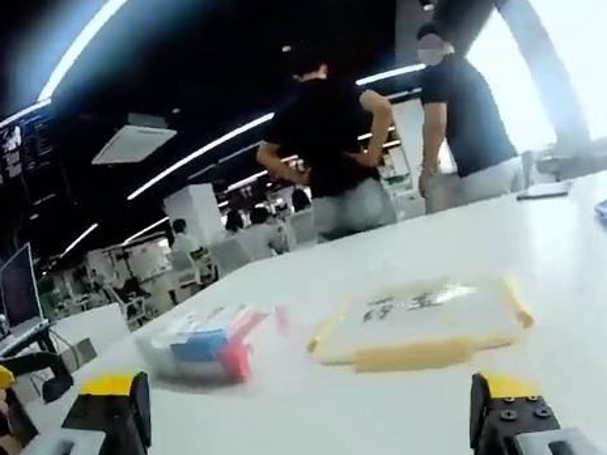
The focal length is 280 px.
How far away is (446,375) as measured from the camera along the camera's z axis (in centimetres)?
19.8

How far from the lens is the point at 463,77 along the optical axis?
1.041m

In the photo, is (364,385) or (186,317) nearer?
(364,385)

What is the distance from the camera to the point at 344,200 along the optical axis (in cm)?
128.6

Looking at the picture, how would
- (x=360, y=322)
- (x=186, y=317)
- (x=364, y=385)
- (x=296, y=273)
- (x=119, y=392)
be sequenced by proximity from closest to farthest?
(x=119, y=392), (x=364, y=385), (x=360, y=322), (x=186, y=317), (x=296, y=273)

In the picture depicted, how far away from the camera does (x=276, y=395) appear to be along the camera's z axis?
251 mm

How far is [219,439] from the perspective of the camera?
0.636 feet

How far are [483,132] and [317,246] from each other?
961 millimetres

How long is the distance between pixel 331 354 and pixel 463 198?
3.786ft

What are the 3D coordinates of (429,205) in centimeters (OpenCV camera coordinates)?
(63.1, -11.8, 128.6)

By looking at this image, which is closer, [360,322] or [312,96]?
[360,322]

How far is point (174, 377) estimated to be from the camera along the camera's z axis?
0.343 meters

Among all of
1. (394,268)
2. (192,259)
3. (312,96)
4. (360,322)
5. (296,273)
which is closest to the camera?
(360,322)

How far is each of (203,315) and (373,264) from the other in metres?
0.401

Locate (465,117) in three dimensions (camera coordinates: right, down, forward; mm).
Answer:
(749, -537, 1066)

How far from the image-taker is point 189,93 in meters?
2.971

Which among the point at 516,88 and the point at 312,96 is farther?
the point at 516,88

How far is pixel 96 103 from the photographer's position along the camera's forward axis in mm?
2174

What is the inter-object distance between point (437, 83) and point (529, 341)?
50.17 inches

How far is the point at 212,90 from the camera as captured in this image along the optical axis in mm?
3155

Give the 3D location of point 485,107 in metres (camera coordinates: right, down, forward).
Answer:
(0.875, -0.605, 1.040)

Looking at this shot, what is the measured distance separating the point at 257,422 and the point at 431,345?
0.184m

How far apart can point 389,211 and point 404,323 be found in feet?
3.529
